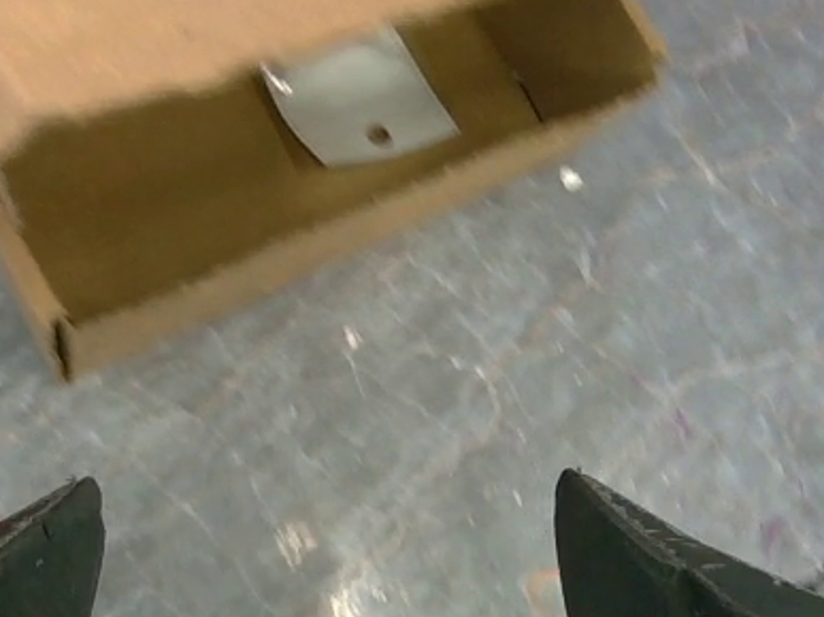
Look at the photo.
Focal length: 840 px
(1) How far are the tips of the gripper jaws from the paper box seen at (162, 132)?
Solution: 5.4 inches
